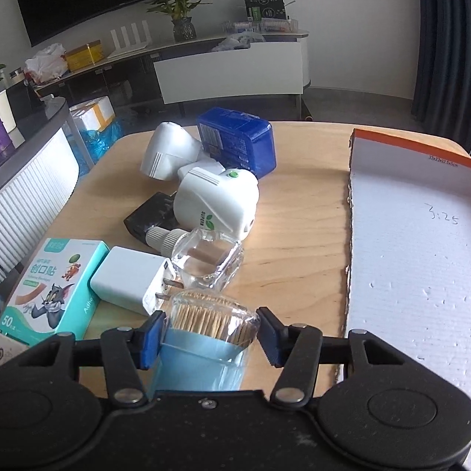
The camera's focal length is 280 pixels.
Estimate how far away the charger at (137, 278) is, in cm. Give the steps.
Physical span ≈ 4.2 cm
Endpoints: (127, 308), (147, 253)
Span in the image = √((147 − 127)² + (308 − 253)²) = 59 px
Distance = focal length × physical span / span in the image = 280 × 4.2 / 59 = 19.9 cm
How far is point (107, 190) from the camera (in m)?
0.31
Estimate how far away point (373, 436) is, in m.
0.04
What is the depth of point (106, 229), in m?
0.26
